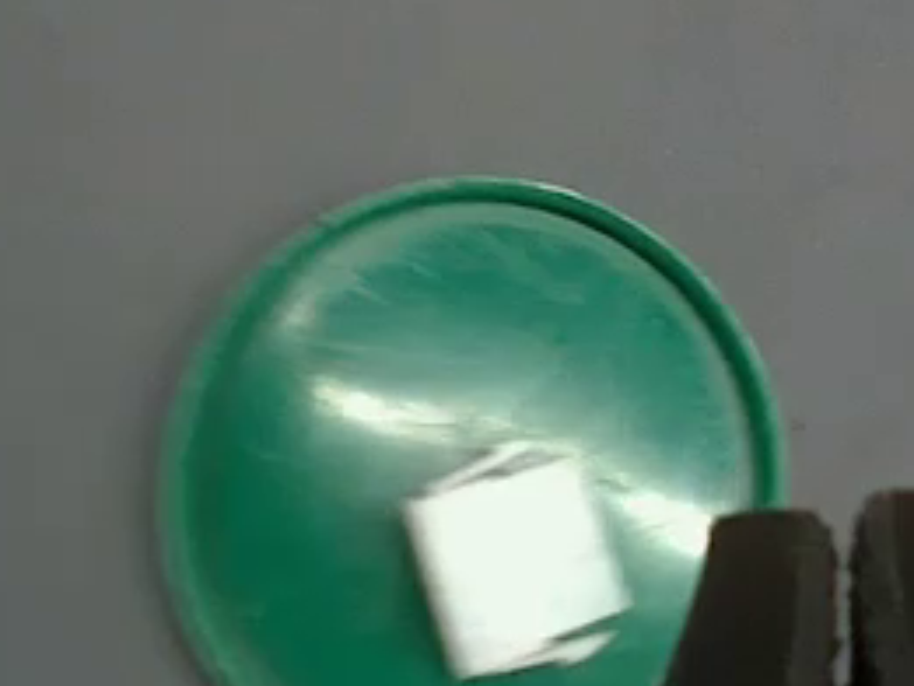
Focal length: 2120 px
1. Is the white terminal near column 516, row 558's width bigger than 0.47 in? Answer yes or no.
yes
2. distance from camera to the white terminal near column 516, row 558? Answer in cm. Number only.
29.4
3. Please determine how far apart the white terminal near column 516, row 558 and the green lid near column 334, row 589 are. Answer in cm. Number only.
2.5
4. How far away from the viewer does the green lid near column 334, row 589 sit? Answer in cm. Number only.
28.9
